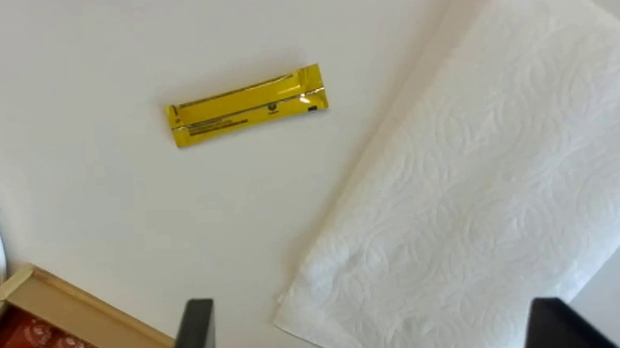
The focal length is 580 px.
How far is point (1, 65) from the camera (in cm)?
40.2
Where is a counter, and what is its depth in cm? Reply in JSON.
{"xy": [86, 28], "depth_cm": 38.7}
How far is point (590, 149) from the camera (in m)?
0.372
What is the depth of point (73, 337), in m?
0.430
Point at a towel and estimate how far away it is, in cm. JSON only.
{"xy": [507, 218], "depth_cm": 39.5}
